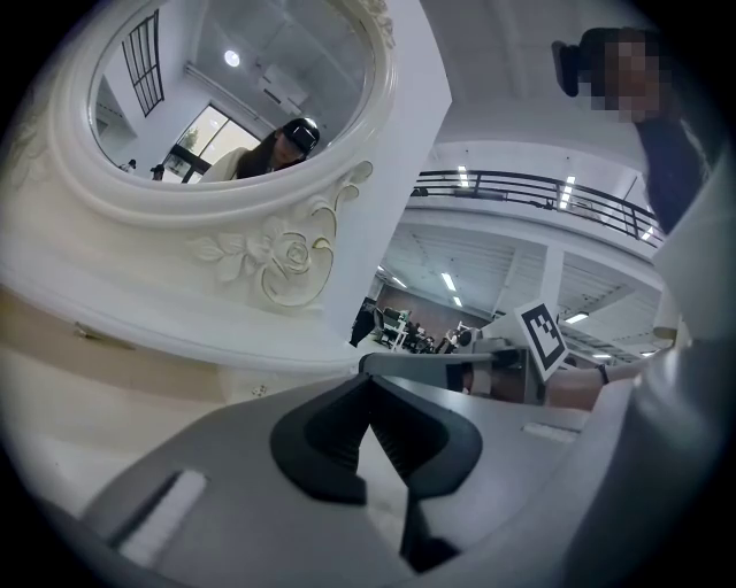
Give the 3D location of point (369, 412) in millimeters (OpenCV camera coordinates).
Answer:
(1, 77, 98)

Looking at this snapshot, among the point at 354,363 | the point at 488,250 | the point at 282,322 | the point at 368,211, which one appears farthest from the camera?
the point at 488,250

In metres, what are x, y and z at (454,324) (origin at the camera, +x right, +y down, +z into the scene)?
(2.555, 0.949, 4.766)

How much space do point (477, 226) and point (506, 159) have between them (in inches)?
78.90

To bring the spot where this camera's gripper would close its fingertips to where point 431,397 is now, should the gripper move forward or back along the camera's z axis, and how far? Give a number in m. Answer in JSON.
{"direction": "back", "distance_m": 0.038}

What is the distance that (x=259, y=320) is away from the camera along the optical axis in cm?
22.4

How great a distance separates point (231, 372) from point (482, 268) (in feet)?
13.89

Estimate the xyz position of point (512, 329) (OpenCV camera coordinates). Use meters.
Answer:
(0.122, 0.031, 0.120)

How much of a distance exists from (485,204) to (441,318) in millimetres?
3551

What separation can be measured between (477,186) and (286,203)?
11.383 feet

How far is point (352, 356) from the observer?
238 millimetres

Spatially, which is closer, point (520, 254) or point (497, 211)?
point (497, 211)

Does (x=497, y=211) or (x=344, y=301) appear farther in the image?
(x=497, y=211)

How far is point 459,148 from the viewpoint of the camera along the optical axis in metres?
2.70

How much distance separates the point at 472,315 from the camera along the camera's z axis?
15.333ft

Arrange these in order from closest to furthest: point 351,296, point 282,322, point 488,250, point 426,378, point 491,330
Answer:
point 426,378 → point 491,330 → point 282,322 → point 351,296 → point 488,250

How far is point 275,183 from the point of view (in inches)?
7.43

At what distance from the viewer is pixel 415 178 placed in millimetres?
509

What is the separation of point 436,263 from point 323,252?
426.9cm

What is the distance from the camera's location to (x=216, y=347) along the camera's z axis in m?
0.11

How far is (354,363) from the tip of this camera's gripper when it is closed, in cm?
13.3

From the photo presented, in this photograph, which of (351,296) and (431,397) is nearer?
(431,397)

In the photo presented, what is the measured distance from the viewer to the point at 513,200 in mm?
2225

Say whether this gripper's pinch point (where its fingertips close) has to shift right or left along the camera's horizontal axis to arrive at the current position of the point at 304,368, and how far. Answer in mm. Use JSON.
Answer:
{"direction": "left", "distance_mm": 74}

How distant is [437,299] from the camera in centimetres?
492.2

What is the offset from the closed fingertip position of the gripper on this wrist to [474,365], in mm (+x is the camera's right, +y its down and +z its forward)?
(76, 5, 9)

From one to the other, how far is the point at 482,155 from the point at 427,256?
100.17 inches
